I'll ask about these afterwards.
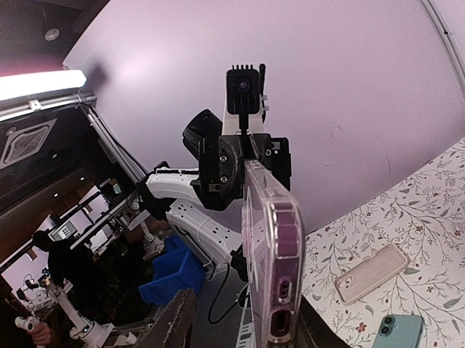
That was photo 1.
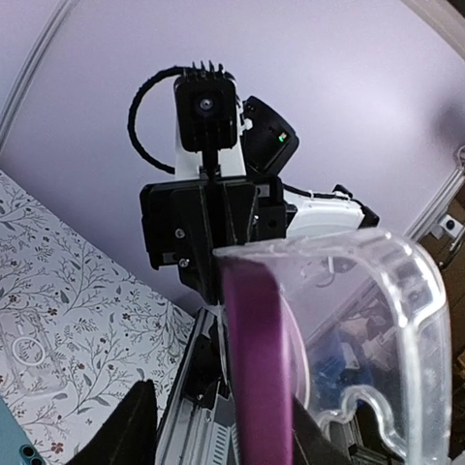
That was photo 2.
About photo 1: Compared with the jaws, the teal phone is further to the right in the image.
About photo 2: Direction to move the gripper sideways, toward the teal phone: left.
